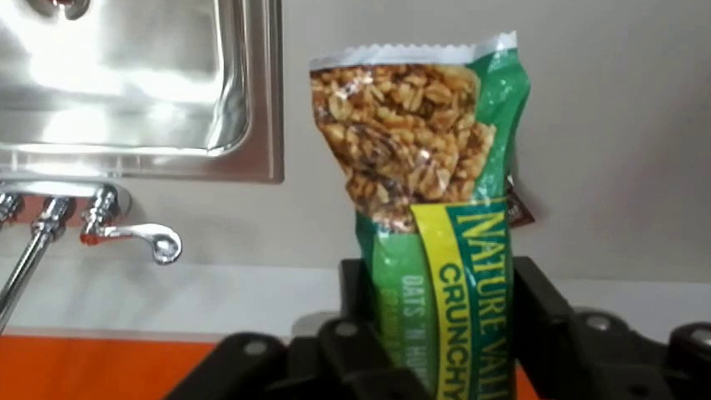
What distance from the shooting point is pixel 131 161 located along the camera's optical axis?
617 mm

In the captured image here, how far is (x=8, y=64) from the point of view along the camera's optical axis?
2.133 feet

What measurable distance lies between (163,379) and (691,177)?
570 millimetres

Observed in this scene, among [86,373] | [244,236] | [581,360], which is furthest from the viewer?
[244,236]

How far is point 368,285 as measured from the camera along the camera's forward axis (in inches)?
5.97

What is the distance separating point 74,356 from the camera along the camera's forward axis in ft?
1.985

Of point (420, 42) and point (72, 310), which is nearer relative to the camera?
point (420, 42)

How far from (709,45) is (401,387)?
568 millimetres

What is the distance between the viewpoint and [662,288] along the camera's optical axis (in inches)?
28.87

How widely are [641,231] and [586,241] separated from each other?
57 mm

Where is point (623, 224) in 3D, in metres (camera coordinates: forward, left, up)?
(0.677, -0.289, -0.027)

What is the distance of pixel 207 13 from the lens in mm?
619

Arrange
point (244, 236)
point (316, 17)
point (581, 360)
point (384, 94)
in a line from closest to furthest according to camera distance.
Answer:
point (581, 360) < point (384, 94) < point (316, 17) < point (244, 236)

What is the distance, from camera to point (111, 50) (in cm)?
64.4

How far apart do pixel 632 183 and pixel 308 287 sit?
14.18 inches

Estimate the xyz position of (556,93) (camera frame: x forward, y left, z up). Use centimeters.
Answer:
(57.8, -18.4, 9.8)

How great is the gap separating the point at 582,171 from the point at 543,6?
18.5 cm

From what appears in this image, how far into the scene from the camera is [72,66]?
2.143 ft

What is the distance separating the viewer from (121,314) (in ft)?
2.102

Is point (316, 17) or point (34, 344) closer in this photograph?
point (316, 17)

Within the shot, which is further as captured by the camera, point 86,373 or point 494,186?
point 86,373

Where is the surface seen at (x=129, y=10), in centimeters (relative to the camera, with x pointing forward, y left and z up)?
(61.9, 22.9, 19.2)

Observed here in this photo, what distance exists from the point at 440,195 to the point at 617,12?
461 millimetres
